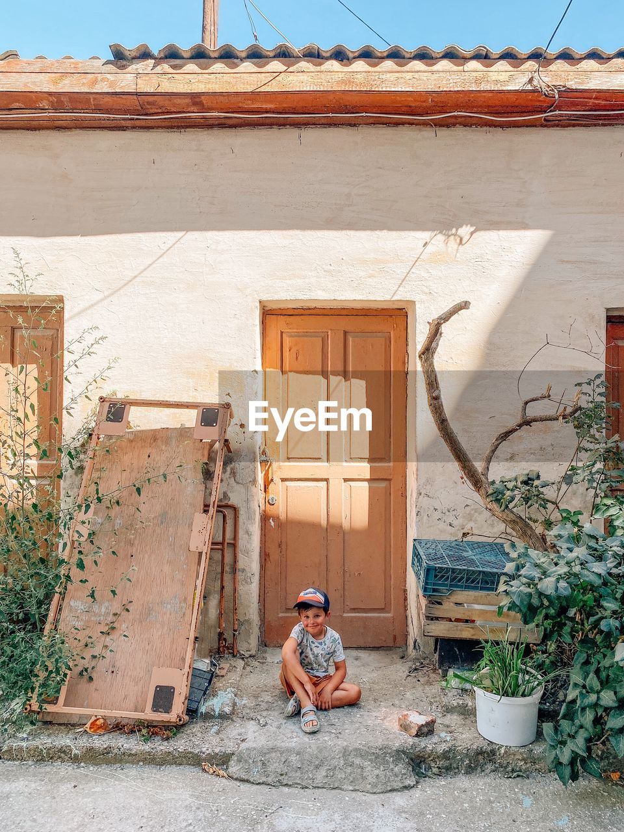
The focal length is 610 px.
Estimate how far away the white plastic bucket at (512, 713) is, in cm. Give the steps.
Edge pixels: (474, 694), (542, 694)
Physical size ≈ 33.5 cm
Size in pixels = 542 - 474 = 68 px
Depth = focal length × physical size / size in pixels = 610 × 33.5 / 68 = 300.5 cm
